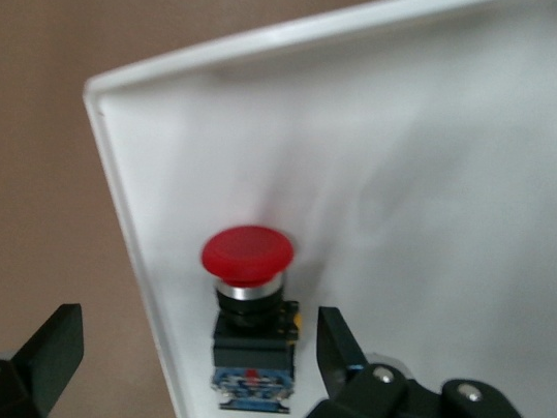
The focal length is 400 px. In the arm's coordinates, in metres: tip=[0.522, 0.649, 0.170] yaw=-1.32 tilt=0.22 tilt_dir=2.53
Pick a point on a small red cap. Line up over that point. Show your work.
Small red cap: at (244, 257)
Where the gripper would land: (213, 290)
Gap right in the picture: about 0.014 m
Gap up in the picture: about 0.018 m
Picture right, in the arm's axes = (cos(yaw), sin(yaw)) = (cos(-1.32), sin(-1.32)) = (0.248, -0.969)
Picture up, in the arm's axes = (-sin(yaw), cos(yaw)) = (0.969, 0.248)
Move = gap right * picture right + gap up * picture up = 0.014 * (0.248, -0.969) + 0.018 * (0.969, 0.248) = (0.021, -0.009) m
Goal = tip + move = (0.522, 0.649) + (0.021, -0.009) = (0.543, 0.640) m
Distance to move = sqrt(0.021^2 + (-0.009)^2) = 0.023 m
Lined up before the move (within 0.02 m)? 0.023 >= 0.02, so no
